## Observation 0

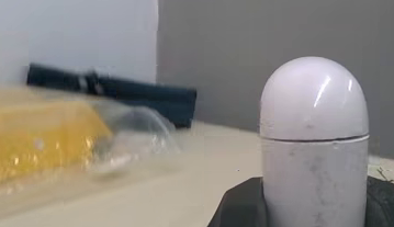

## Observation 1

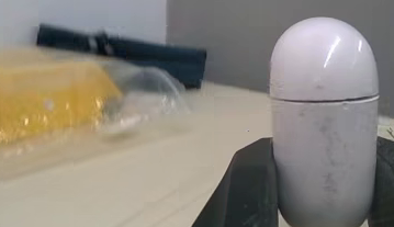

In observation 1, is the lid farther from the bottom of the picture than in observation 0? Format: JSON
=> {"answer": "yes"}
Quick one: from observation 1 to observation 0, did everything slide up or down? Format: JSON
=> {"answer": "down"}
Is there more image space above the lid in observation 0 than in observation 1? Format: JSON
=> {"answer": "yes"}
